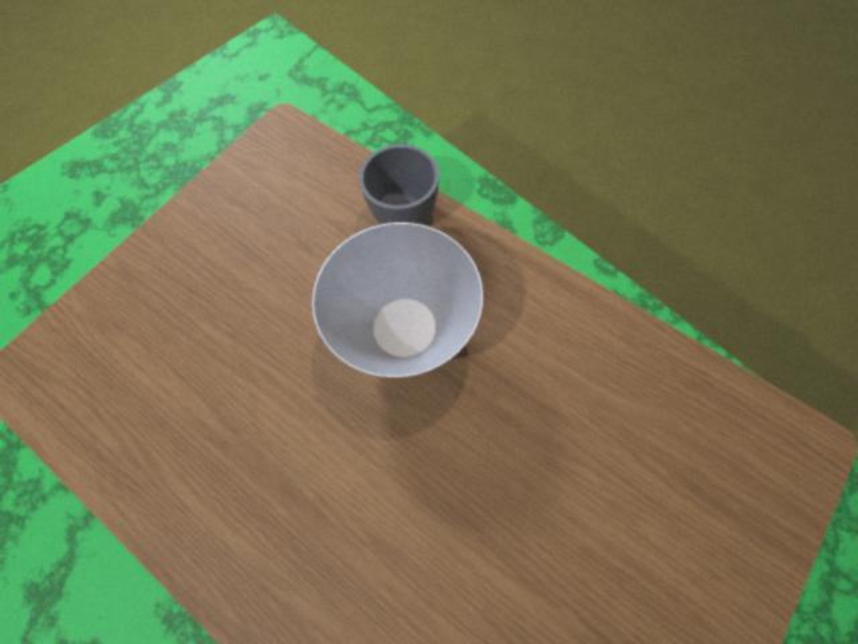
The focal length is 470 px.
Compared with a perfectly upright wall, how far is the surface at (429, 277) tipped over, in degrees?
30°.
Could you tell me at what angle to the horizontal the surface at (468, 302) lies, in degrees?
64°.
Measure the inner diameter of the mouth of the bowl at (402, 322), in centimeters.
12.9 centimeters.
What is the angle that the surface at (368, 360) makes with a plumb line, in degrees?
28°.
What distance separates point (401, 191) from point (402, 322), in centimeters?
14.4 centimeters.
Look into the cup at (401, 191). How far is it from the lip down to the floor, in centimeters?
5.1 centimeters.
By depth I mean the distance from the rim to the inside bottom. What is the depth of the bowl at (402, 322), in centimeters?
6.8 centimeters.
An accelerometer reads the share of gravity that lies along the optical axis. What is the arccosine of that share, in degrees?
22°.
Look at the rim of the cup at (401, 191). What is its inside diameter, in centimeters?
6.5 centimeters.
